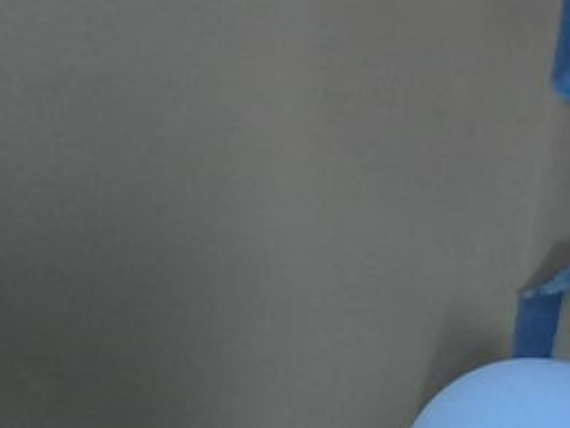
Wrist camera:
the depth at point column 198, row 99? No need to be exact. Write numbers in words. twenty-two centimetres
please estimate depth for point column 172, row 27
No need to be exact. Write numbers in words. twenty-one centimetres
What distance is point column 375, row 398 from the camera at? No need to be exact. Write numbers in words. twenty-three centimetres
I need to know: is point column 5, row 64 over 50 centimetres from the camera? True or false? false
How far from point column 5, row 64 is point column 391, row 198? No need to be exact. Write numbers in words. eight centimetres
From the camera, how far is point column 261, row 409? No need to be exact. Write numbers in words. twenty-three centimetres
